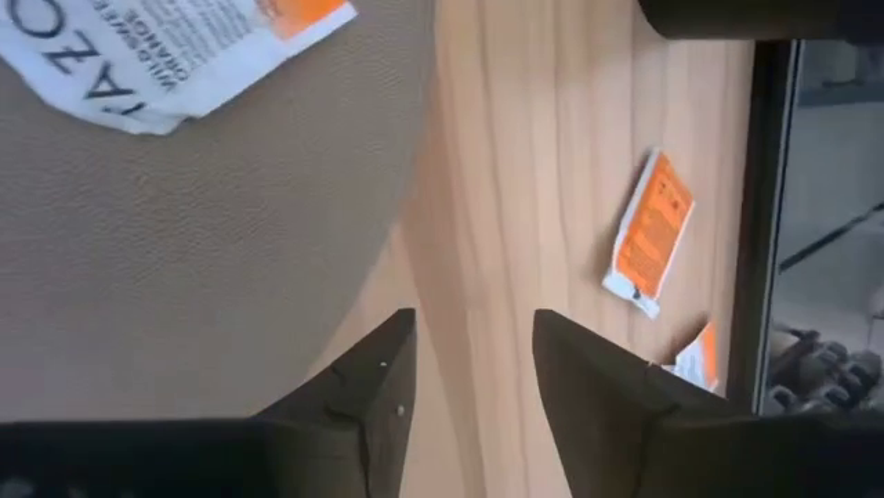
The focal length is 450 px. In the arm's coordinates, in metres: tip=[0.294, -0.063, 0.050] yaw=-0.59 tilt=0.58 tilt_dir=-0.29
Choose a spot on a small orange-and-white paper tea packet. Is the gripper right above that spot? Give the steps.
Small orange-and-white paper tea packet: at (660, 202)
Spot straight below the gripper: (374, 273)
Gap right in the picture ≈ 0.177 m
Gap up in the picture ≈ 0.018 m
Picture right, in the arm's axes = (cos(yaw), sin(yaw)) = (cos(-0.59), sin(-0.59)) = (0.831, -0.556)
Picture up, in the arm's axes = (-sin(yaw), cos(yaw)) = (0.556, 0.831)
Move = gap right × picture right + gap up × picture up = 0.177 × (0.831, -0.556) + 0.018 × (0.556, 0.831) = (0.157, -0.083) m
Goal = tip + move = (0.294, -0.063) + (0.157, -0.083) = (0.451, -0.146) m
Length of the move = √(0.157² + (-0.083)²) = 0.178 m
Lined up (within 0.02 m)? 0.178 ≥ 0.02, so no
